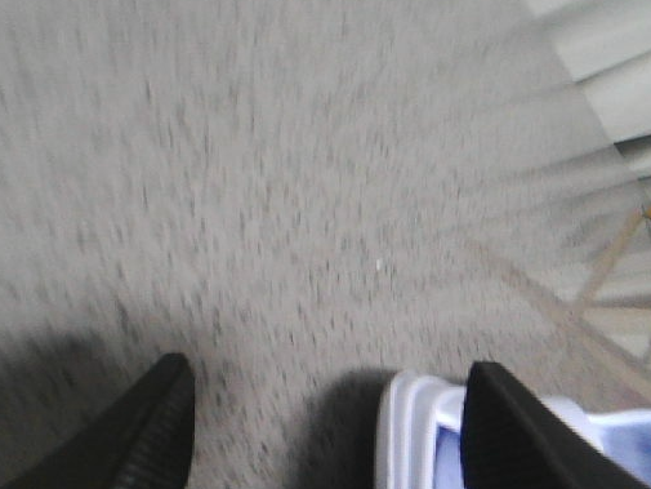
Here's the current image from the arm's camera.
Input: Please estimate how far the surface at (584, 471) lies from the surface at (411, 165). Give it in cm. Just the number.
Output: 22.7
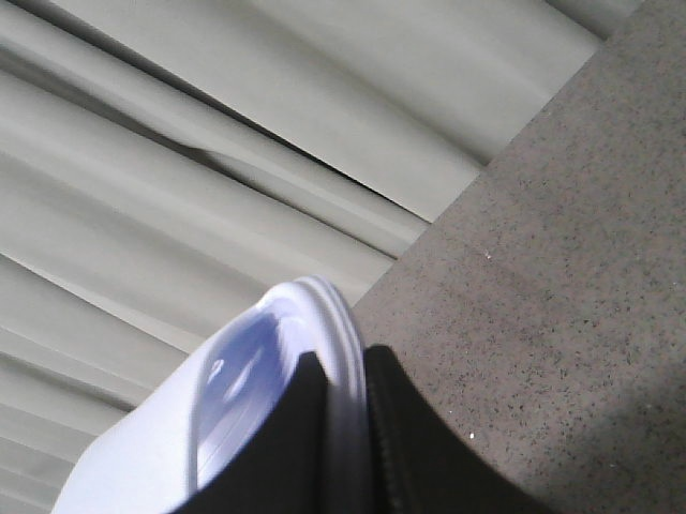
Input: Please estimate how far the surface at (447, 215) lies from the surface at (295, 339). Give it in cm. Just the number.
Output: 49.5
